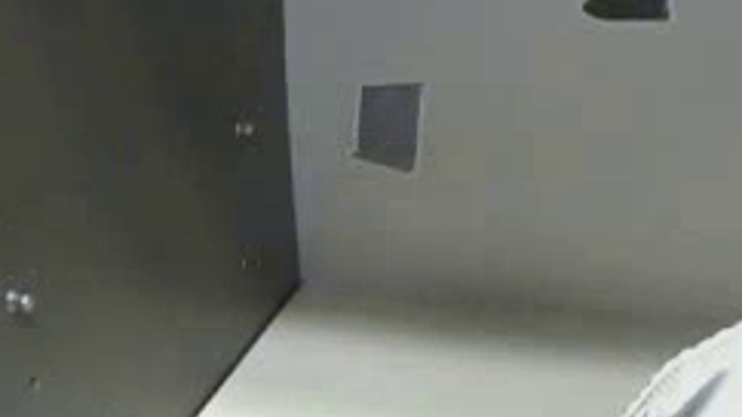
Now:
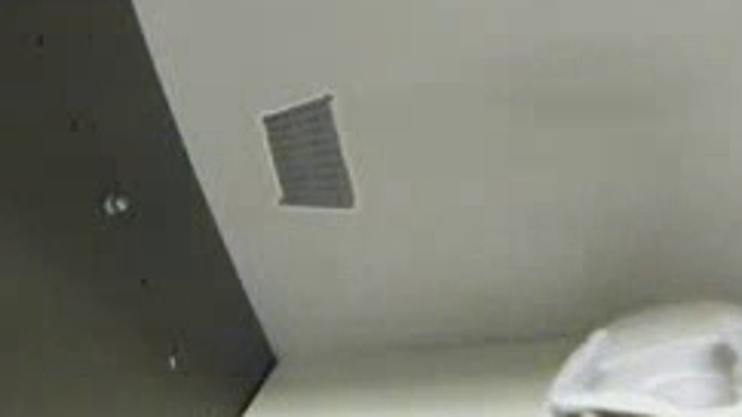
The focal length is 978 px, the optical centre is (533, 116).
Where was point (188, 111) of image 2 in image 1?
[299, 65]
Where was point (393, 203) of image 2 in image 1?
[442, 177]
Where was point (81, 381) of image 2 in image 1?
[182, 265]
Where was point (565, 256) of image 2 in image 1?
[559, 243]
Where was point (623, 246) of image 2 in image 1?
[605, 245]
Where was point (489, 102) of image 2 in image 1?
[542, 116]
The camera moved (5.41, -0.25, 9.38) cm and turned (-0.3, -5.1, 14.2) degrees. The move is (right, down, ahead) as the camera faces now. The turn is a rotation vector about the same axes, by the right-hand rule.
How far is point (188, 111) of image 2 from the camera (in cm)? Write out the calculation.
Same point in image 1: (299, 65)
Lens distortion: too large to triangulate
Depth: about 33.4 cm
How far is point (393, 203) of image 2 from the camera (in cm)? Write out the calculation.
Same point in image 1: (442, 177)
Lens distortion: too large to triangulate
Depth: about 33.7 cm
